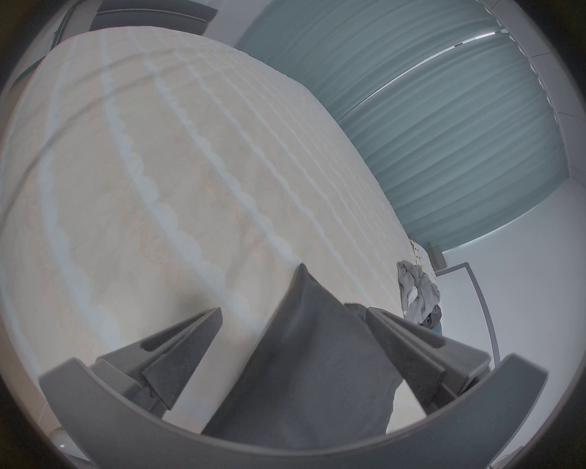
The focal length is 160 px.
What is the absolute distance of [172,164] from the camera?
114 mm

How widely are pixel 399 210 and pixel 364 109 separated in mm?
1006

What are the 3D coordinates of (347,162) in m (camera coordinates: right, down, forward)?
(0.215, -0.282, 0.566)

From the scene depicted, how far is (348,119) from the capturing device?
1.18 m

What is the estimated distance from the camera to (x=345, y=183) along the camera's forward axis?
419 mm

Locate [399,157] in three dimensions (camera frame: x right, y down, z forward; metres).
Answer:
(0.949, -0.683, 1.142)

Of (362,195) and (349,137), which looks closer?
(362,195)

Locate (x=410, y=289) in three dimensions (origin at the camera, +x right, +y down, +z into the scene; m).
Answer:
(0.384, 0.178, 0.424)

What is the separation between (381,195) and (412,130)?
2.582 ft

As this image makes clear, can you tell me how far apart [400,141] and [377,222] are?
1144mm

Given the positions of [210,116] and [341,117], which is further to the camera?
[341,117]

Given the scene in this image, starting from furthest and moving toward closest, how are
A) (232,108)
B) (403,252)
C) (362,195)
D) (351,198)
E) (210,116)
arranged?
(403,252) > (362,195) > (351,198) > (232,108) > (210,116)

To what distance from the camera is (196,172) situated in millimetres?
128

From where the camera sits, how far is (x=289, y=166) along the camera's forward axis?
24.4 cm

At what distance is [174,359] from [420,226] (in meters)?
1.89

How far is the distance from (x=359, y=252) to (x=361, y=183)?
39.8 centimetres

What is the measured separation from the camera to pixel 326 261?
0.21m

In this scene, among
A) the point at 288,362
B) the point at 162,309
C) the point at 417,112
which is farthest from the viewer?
the point at 417,112

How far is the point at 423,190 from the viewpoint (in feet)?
3.85

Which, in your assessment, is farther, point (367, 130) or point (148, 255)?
point (367, 130)

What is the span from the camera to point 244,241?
0.456 feet

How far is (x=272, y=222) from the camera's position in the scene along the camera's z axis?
0.17 meters

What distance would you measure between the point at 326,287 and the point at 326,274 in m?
0.02
